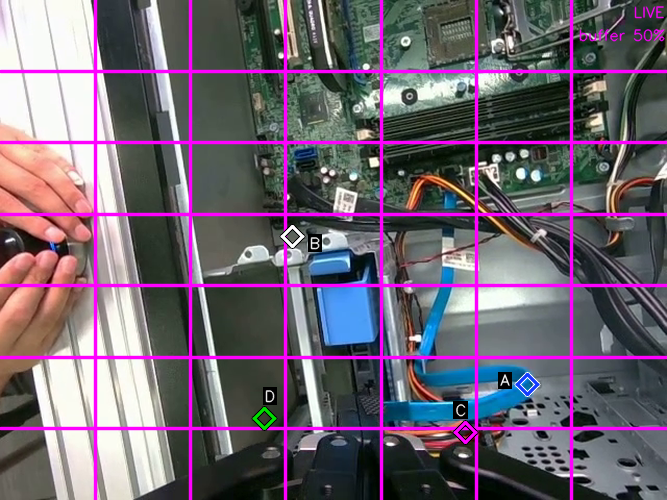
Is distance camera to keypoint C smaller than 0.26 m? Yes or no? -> yes
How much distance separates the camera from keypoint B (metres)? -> roughly 0.337 m
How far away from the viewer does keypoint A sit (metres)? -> roughly 0.170 m
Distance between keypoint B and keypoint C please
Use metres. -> roughly 0.203 m
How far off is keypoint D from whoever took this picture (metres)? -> roughly 0.260 m
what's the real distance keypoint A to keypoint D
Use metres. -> roughly 0.160 m
